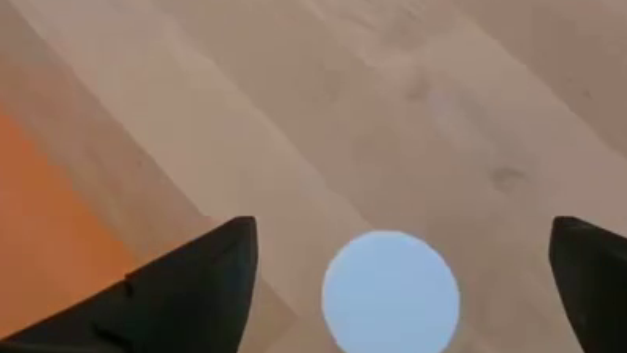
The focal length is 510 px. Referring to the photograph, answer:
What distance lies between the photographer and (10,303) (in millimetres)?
224

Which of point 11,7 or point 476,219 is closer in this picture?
point 476,219

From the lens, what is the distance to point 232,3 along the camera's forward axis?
23.8 centimetres

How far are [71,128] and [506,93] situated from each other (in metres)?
0.194

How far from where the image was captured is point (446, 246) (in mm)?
209

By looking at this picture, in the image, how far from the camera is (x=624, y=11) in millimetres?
217

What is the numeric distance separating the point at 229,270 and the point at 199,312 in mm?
12

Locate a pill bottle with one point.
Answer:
[391,300]

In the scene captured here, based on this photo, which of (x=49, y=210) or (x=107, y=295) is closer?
(x=107, y=295)

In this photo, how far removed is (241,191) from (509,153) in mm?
116

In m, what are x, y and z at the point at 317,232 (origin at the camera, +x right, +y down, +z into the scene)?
(0.002, 0.023, 0.216)

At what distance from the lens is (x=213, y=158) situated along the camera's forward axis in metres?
0.226

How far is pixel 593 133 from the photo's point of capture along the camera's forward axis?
0.688 ft

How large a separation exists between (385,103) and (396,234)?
57 millimetres

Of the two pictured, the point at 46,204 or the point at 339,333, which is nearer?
the point at 339,333

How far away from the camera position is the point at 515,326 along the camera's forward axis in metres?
0.200

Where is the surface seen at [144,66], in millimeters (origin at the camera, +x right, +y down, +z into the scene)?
(-77, -50, 237)

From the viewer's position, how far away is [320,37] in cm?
23.0
